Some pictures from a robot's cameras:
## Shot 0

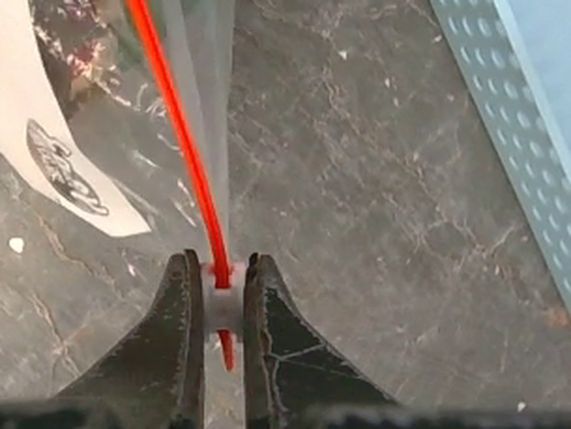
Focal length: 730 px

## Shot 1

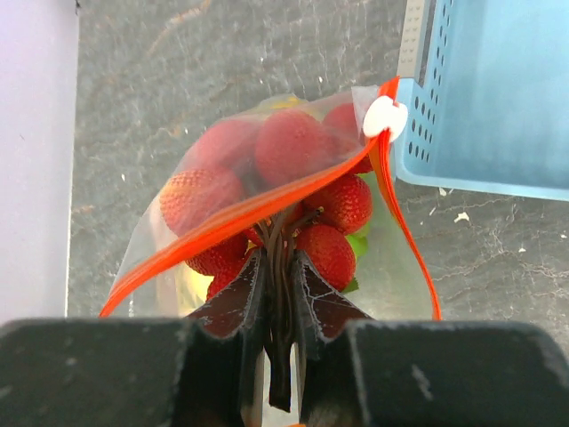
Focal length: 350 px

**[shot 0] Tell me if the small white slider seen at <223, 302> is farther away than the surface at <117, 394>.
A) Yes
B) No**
A) Yes

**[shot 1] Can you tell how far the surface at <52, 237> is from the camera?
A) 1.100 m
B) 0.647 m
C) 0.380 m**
B) 0.647 m

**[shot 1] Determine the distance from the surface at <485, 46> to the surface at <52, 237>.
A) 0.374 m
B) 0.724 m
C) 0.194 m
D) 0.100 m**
B) 0.724 m

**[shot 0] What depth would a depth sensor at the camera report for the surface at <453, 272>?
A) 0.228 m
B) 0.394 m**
B) 0.394 m

